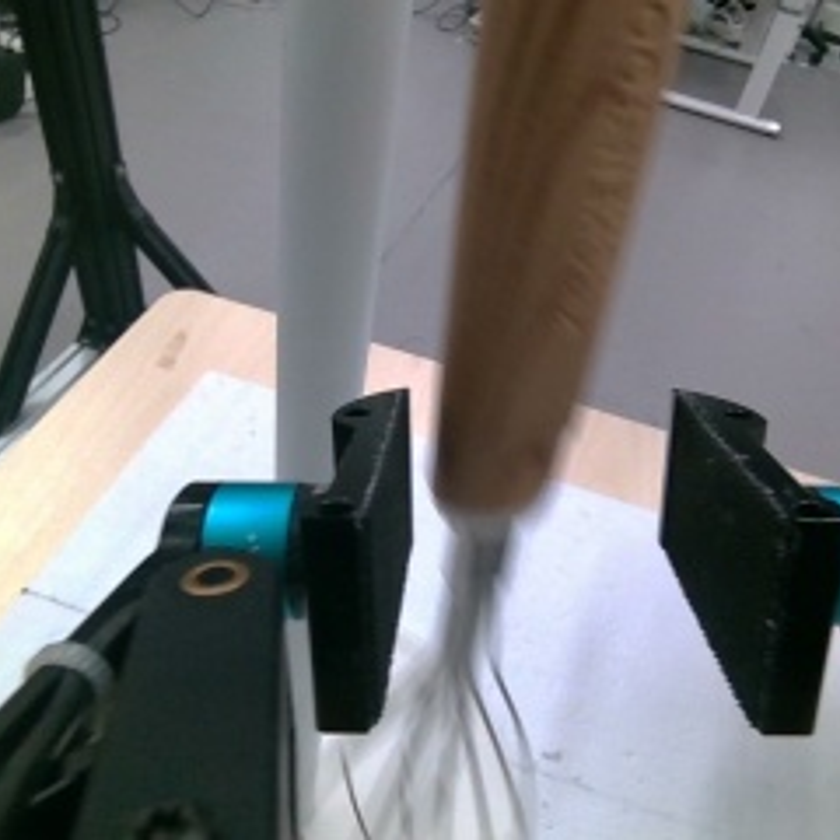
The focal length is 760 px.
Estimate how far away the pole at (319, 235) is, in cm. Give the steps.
Actual size ≈ 1.7 cm
Opposite edges: (281, 231), (378, 243)
Apparent size = √((378 - 281)² + (243 - 231)²) = 98 px
Distance = focal length · actual size / apparent size = 760 · 1.7 / 98 = 13.2 cm
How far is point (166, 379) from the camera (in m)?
0.541
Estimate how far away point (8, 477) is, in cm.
47.1
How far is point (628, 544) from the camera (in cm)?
49.8
